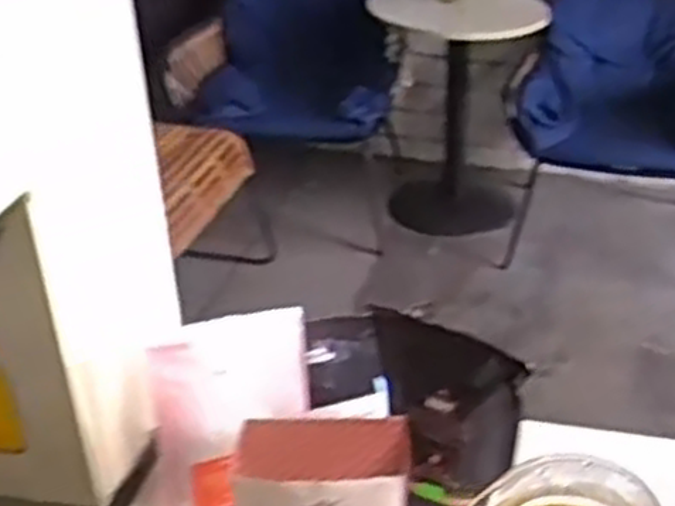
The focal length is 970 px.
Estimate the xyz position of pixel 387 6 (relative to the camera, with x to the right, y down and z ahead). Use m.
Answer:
(0.146, -0.674, 2.750)

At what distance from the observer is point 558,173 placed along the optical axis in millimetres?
2558

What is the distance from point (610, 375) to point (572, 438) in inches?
69.12

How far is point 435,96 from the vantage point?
9.132ft

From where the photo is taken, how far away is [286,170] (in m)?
2.592

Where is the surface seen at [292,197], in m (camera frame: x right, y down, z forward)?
(-0.108, -0.142, 2.625)

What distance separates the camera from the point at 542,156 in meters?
2.476

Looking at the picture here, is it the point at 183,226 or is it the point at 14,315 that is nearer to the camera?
the point at 14,315

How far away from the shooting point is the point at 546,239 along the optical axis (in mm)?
2592

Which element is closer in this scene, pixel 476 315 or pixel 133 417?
pixel 133 417

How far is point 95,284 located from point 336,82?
1.955 metres

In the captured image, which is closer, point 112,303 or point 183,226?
point 112,303

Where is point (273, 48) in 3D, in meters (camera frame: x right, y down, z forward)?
(-0.141, -0.491, 2.478)

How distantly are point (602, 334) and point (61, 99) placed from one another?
209.3 cm

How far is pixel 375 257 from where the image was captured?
9.078 ft

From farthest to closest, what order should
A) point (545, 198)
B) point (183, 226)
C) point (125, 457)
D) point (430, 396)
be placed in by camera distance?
1. point (545, 198)
2. point (183, 226)
3. point (125, 457)
4. point (430, 396)

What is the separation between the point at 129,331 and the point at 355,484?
0.839 feet

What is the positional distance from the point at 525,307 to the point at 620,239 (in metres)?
0.330

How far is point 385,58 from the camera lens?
282.5 centimetres

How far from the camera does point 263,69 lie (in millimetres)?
2482

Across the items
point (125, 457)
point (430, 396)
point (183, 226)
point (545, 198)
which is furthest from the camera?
point (545, 198)

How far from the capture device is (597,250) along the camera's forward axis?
8.321ft

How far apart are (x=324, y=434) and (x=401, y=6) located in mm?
2202
